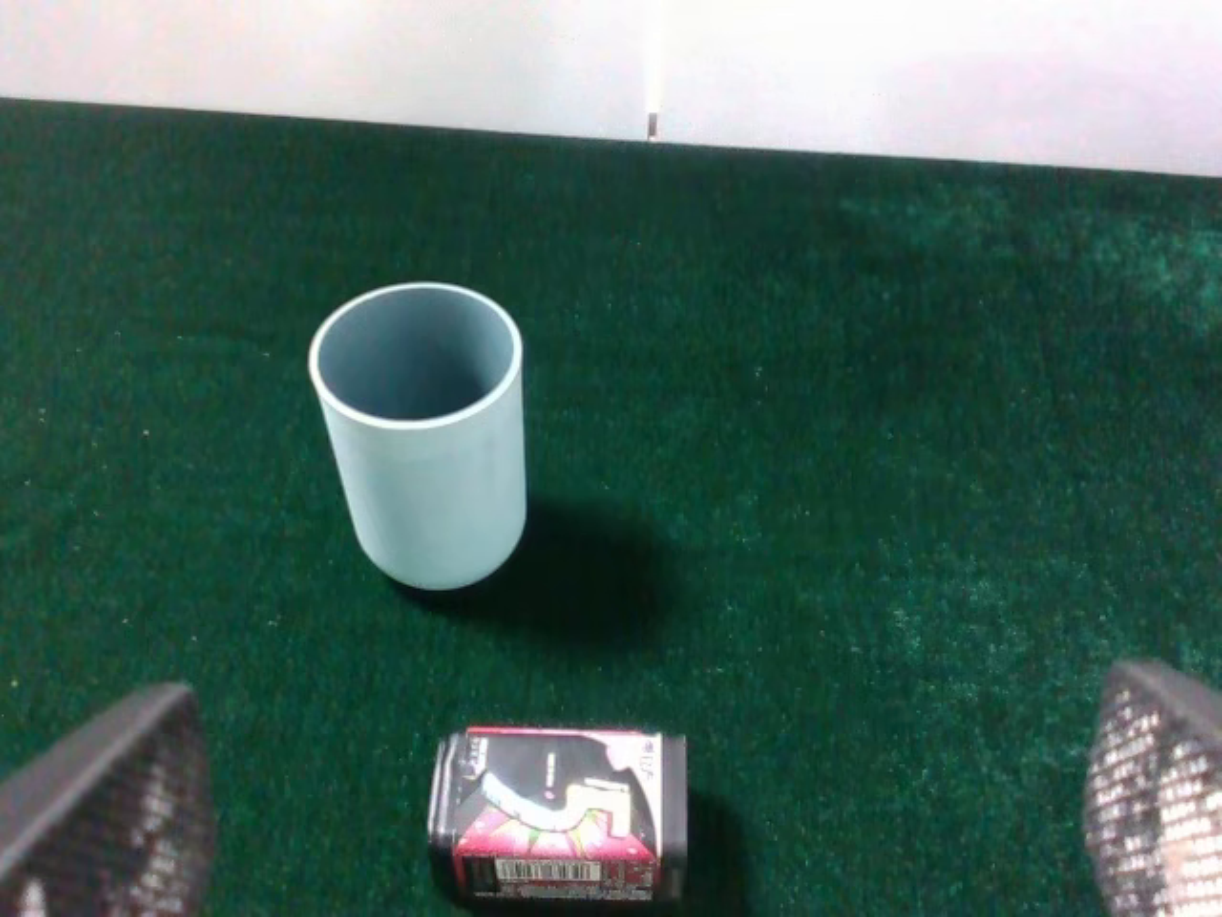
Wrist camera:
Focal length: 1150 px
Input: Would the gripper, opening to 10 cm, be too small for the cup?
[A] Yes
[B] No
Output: B
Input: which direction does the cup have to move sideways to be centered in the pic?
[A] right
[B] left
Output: A
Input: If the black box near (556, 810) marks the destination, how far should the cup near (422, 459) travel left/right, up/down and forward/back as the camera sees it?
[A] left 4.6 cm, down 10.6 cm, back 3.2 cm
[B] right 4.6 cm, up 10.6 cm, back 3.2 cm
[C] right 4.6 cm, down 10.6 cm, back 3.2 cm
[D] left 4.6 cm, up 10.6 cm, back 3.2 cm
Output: C
